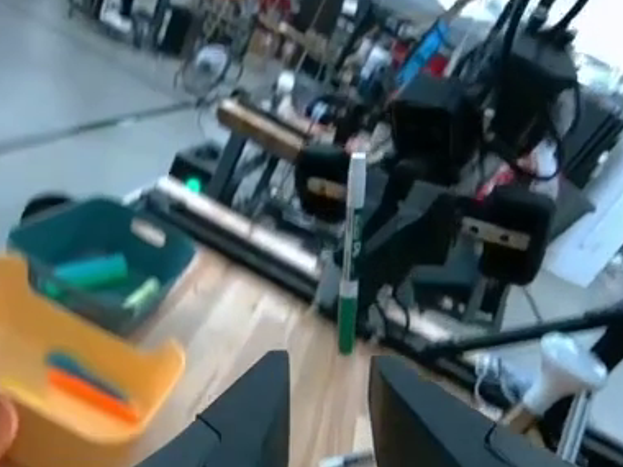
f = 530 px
What two moves in the plane normal to the approach direction would put the TCP in line with the pale green marker located at [358, 163]? Answer: Right by 1.1 inches, up by 0.8 inches
What's the camera's distance to the pale green marker located at [358, 163]? Answer: 11.8 inches
